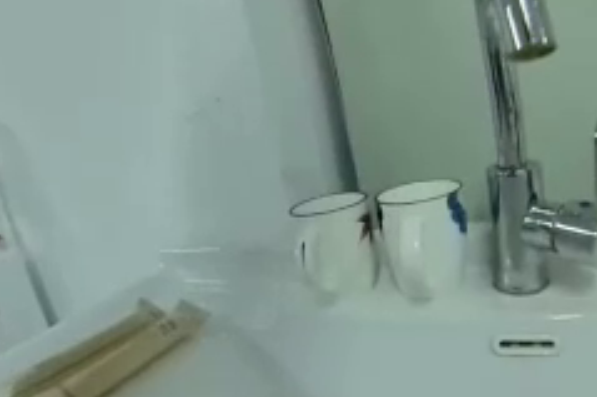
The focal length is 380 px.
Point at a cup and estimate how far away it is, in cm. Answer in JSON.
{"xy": [420, 218], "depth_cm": 28.8}
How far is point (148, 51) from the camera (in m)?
0.525
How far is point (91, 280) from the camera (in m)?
0.855
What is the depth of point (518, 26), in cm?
14.2
